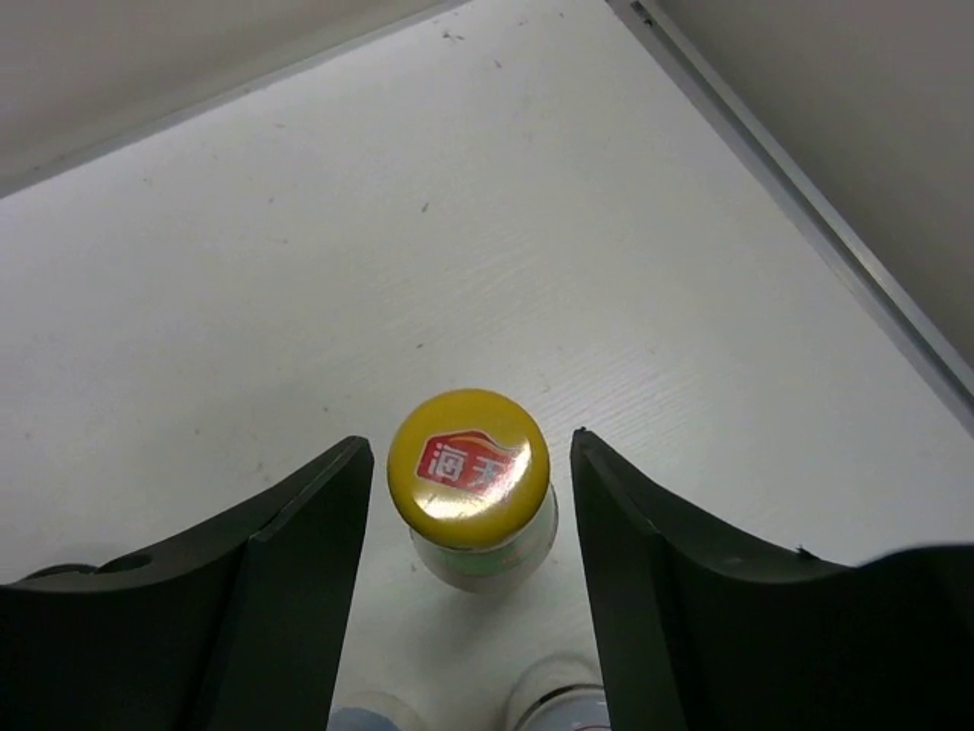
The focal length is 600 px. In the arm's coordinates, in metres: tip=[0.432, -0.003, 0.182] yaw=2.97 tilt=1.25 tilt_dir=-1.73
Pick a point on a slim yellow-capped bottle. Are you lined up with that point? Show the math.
Slim yellow-capped bottle: at (467, 468)
Going straight down, the gripper lands at: (469, 448)
Gap right in the picture ~ 0.002 m
Gap up in the picture ~ -0.012 m
Picture right, in the arm's axes = (cos(yaw), sin(yaw)) = (cos(2.97), sin(2.97)) = (-0.985, 0.171)
Picture up, in the arm's axes = (-sin(yaw), cos(yaw)) = (-0.171, -0.985)
Move = gap right * picture right + gap up * picture up = 0.002 * (-0.985, 0.171) + (-0.012) * (-0.171, -0.985) = (0.000, 0.012) m
New position = tip + move = (0.432, -0.003) + (0.000, 0.012) = (0.432, 0.009) m
Length of the move = sqrt(0.000**2 + 0.012**2) = 0.012 m
Lined up (within 0.02 m)? 0.012 < 0.02, so yes
